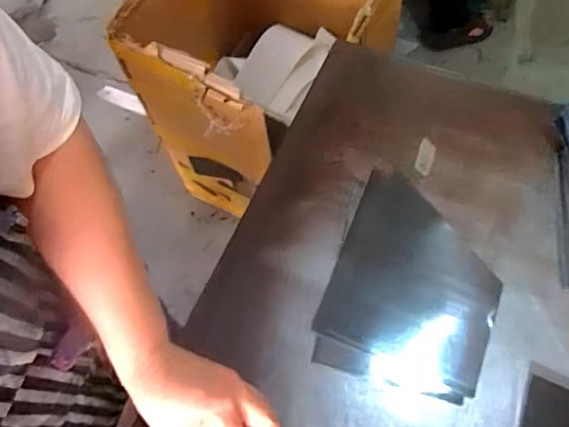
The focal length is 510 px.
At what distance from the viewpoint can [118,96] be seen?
1.604 meters

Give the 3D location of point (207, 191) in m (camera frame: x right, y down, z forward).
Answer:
(-0.203, -0.065, 1.386)

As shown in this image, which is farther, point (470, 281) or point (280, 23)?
point (280, 23)

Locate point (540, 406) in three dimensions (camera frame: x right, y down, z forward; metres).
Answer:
(0.239, 0.176, 0.483)

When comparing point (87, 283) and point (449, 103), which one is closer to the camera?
point (87, 283)

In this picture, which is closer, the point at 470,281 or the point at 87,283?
the point at 87,283

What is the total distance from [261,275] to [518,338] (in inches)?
10.39

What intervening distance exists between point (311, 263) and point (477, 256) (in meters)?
0.179

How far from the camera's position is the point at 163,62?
89.8 cm

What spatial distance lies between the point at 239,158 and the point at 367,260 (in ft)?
1.929

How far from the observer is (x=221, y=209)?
1.477 metres

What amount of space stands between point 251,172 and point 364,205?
0.570 m

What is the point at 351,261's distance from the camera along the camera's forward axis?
0.552 meters

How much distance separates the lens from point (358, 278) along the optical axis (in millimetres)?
544

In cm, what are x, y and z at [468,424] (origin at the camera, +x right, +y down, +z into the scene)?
(16.9, 18.9, 48.1)

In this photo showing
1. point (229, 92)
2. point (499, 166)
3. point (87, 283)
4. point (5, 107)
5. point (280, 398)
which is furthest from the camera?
point (229, 92)

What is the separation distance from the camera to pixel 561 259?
526 millimetres

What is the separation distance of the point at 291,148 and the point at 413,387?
0.956 feet

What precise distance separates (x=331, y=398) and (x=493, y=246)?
233 millimetres

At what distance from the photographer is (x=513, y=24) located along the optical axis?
165.6 centimetres

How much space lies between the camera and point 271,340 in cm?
51.9

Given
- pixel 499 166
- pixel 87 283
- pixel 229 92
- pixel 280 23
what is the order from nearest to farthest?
1. pixel 87 283
2. pixel 499 166
3. pixel 229 92
4. pixel 280 23

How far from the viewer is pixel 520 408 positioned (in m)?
0.485
